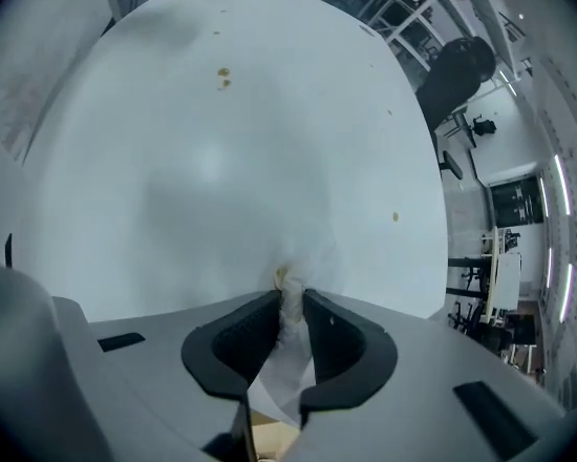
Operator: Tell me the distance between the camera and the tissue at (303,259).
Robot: 122 mm
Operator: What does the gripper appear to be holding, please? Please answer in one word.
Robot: Tissue
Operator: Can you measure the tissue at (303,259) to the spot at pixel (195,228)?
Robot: 80 mm
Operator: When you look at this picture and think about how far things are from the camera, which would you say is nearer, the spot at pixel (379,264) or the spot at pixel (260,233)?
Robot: The spot at pixel (260,233)
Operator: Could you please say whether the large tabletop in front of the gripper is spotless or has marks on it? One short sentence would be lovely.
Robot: The tabletop has a few small brownish-yellow spots on it.
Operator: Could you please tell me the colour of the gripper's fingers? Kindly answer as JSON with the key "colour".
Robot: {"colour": "black"}
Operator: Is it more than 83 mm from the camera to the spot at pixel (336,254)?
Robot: Yes
